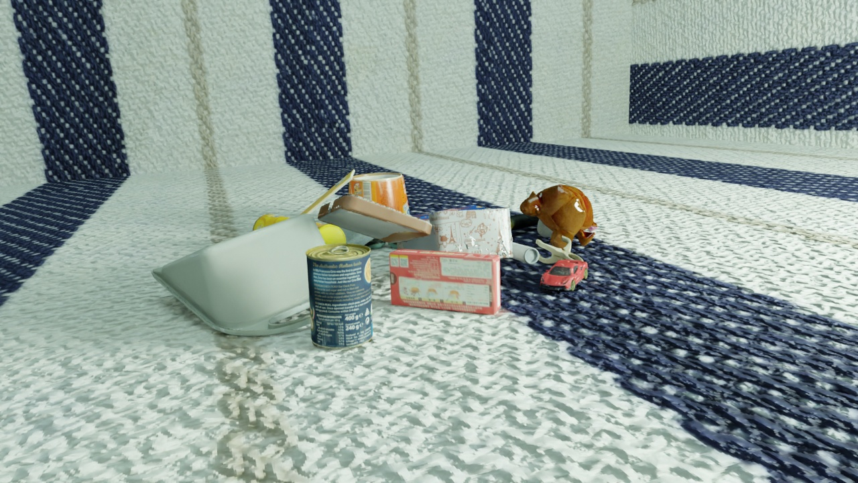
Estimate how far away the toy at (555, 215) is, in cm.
115.3
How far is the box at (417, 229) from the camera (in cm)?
93.6
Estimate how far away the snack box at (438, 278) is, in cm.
82.5
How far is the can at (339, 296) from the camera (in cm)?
73.0
